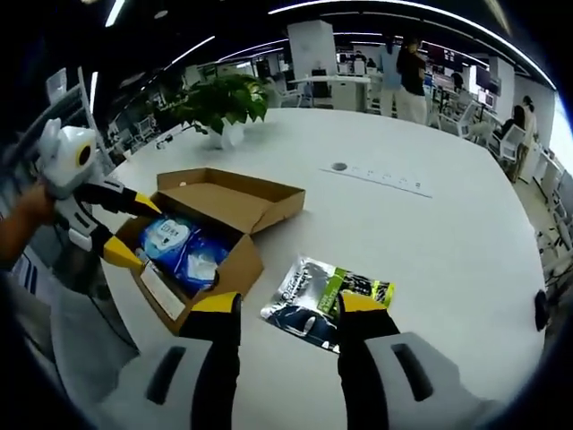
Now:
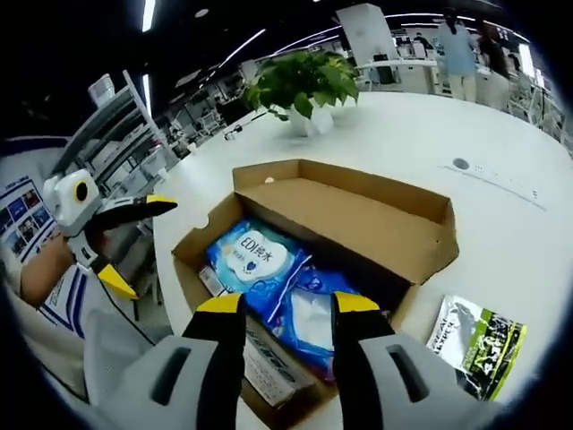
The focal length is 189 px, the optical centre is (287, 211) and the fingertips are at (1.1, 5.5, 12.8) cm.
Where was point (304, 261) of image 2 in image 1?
[196, 232]
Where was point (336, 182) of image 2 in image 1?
[229, 184]
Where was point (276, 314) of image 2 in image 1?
[178, 267]
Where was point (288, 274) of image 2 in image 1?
[186, 241]
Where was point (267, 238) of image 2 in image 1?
[177, 223]
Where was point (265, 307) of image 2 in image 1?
[173, 264]
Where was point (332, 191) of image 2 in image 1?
[225, 190]
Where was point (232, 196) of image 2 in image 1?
[156, 194]
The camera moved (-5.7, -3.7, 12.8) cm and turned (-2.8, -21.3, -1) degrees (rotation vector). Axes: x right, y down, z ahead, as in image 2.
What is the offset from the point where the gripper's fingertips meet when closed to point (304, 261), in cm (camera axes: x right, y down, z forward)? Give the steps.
Same point in image 1: (196, 232)
Lens distortion: small
Without the rotation = (196, 232) rotated by (2.8, 21.3, 1) degrees = (272, 220)
Disparity in y = 220 - 261 = -41 px
Pixels from centre = 220 - 211 = 9 px
Depth = (focal length · move down - pixels from centre · move ahead) / disparity = (189 · (-3.7) - 9 · 12.8) / (-41) = (-699.3 - 115.2) / (-41) = -814.5 / (-41) = 19.9 cm
Right of the camera = (x - centre x) · depth / focal length = (304 - 287) · 19.9 / 189 = 1.8 cm
Down from the camera = (y - centre y) · depth / focal length = (261 - 211) · 19.9 / 189 = 5.3 cm
From the fingertips = (right, down, depth) - fingertips = (1.8, 5.3, 19.9) - (1.1, 5.5, 12.8) = (0.7, -0.2, 7.1) cm
Between the fingers? no
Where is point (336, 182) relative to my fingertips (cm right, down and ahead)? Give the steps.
Same point in image 1: (229, 184)
Lens distortion: too large to triangulate
Depth ≈ 32.5 cm
Right of the camera ≈ 8.6 cm
Down from the camera ≈ -5.3 cm
From the fingertips = (right, down, depth) - fingertips = (8.6, -5.3, 32.5) - (1.1, 5.5, 12.8) = (7.5, -10.8, 19.7) cm
Between the fingers? no
